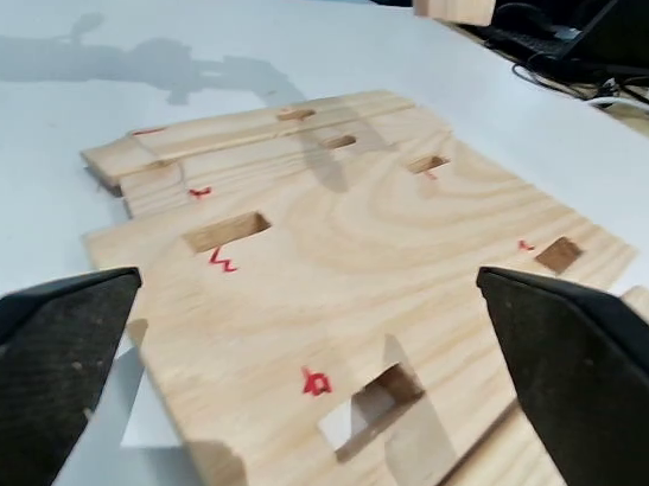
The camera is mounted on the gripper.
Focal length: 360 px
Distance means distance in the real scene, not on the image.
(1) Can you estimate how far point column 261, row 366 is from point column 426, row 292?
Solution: 7.6 centimeters.
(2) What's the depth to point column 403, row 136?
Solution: 25.8 centimeters.
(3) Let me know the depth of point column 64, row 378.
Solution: 6.6 centimeters.
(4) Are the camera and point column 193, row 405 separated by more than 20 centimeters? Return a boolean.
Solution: False
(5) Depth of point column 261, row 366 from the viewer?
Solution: 11.4 centimeters.
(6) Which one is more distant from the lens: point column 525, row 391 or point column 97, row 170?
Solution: Point column 97, row 170.
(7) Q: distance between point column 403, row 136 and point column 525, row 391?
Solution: 20.7 centimeters.
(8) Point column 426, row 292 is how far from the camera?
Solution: 15.2 centimeters.
